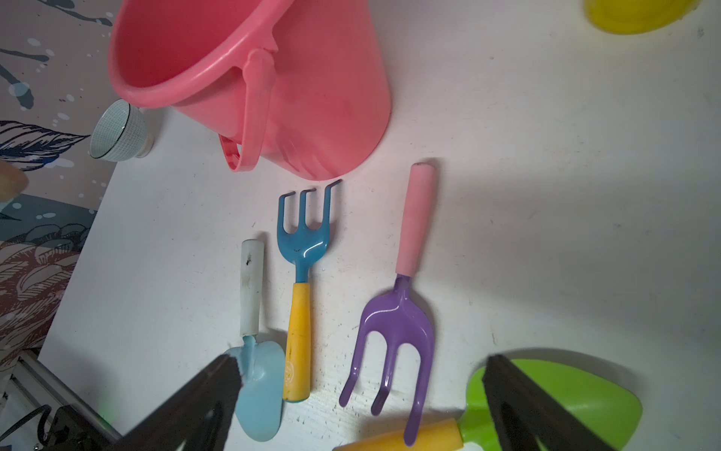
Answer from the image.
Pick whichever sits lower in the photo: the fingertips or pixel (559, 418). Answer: Pixel (559, 418).
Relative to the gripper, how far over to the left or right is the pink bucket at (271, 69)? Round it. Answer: 0.05 m to the left.
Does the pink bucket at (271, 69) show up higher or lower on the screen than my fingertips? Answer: Higher.
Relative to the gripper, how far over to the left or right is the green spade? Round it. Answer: 0.16 m to the right.
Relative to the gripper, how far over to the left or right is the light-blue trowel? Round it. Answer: 0.10 m to the left.
